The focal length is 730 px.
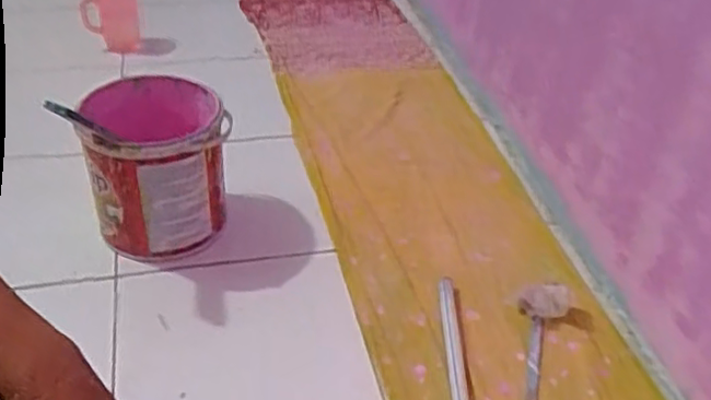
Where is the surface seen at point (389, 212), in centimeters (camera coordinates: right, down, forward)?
(5.2, 1.9, 109.9)

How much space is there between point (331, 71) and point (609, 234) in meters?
0.651

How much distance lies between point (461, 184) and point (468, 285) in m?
0.246

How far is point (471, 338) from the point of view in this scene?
3.041 feet

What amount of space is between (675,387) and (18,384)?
2.460 feet

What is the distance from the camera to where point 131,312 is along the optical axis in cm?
92.8

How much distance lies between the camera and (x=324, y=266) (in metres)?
1.012

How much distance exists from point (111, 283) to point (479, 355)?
0.482 metres

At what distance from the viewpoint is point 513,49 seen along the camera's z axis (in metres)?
1.244

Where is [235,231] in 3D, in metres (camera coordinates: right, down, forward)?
(-0.178, 0.046, 1.083)

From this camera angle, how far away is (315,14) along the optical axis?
1.619m

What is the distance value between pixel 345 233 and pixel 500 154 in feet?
1.176

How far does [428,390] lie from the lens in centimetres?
85.3

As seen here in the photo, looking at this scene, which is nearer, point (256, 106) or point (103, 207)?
point (103, 207)

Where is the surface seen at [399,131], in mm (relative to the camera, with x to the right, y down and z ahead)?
(75, -116, 1239)

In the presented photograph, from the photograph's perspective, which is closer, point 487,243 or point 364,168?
point 487,243

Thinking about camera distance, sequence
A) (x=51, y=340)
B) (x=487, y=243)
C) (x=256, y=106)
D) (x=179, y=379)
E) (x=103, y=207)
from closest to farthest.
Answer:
(x=51, y=340), (x=179, y=379), (x=103, y=207), (x=487, y=243), (x=256, y=106)

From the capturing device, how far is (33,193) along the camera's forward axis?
212.2 cm

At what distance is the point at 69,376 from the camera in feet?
1.435

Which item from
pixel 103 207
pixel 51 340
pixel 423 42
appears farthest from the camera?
pixel 423 42

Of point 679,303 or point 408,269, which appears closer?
point 679,303

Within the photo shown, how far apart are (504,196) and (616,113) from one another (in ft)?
0.826

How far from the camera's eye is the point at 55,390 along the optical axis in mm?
426
